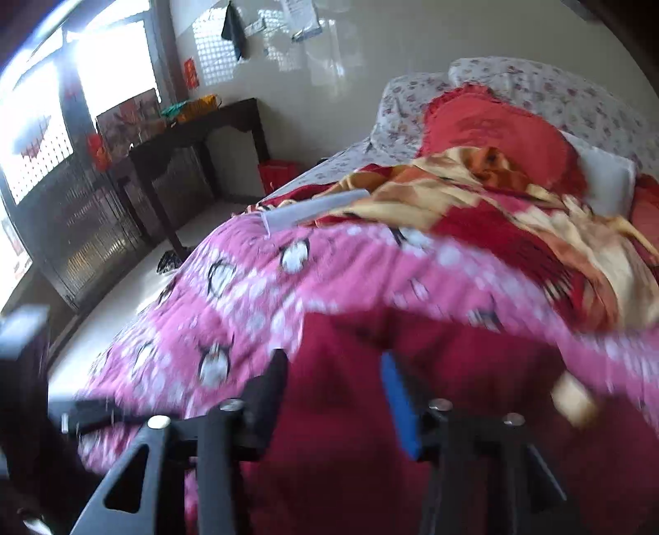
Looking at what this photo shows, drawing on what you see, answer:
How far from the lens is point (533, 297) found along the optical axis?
164mm

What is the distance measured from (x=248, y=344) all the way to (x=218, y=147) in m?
2.000

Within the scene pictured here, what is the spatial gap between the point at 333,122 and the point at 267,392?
1328 mm

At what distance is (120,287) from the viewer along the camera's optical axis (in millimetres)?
1427

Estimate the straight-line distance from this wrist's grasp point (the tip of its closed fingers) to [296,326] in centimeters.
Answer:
9.0

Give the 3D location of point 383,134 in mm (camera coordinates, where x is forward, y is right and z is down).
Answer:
(683, 167, -499)

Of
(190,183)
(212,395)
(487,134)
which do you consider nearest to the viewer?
(212,395)

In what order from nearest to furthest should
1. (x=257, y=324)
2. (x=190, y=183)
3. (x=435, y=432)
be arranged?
1. (x=435, y=432)
2. (x=257, y=324)
3. (x=190, y=183)

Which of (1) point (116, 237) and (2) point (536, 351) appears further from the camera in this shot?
(1) point (116, 237)

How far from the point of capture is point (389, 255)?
216mm

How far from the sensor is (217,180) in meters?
1.907

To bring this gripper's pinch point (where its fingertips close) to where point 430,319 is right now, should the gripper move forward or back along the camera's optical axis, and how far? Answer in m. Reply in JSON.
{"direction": "forward", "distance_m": 0.026}

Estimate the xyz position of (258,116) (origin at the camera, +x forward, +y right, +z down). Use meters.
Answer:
(1.250, -0.448, -1.086)

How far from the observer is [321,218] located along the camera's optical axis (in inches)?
10.67

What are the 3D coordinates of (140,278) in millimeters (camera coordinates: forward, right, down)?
(1436, -1352, -93)

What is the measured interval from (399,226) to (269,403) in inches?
7.91

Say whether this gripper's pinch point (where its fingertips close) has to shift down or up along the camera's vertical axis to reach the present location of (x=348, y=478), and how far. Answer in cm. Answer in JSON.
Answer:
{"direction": "down", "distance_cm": 7.2}

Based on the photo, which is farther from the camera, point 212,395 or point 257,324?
point 257,324

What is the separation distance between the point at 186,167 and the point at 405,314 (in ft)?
7.371

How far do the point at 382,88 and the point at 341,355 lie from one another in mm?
1156

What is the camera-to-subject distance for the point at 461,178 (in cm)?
32.3

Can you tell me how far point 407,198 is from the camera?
24.5 cm

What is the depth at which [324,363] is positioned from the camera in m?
0.151

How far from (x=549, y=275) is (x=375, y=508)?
0.226 metres

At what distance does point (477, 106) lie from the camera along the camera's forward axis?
39.8 centimetres

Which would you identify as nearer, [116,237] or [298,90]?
[298,90]

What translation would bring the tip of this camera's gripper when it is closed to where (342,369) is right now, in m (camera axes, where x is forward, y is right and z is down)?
(0.017, 0.005, 0.010)
